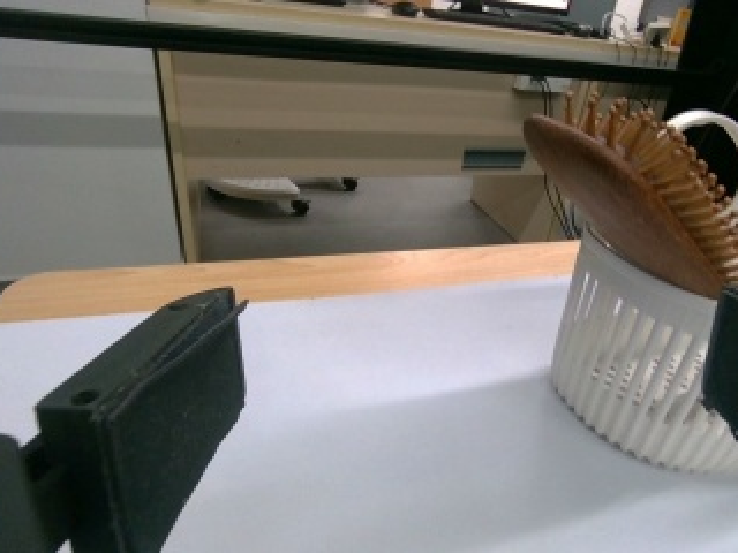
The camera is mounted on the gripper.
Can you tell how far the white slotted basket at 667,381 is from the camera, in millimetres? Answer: 216 mm.
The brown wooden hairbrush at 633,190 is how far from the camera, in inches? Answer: 6.3 in.
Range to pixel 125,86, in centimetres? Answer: 115.5 cm.
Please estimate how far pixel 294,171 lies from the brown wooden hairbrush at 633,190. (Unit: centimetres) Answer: 129.2 cm.
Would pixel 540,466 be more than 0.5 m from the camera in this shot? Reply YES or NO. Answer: NO.
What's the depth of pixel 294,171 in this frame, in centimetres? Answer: 139.4 cm.
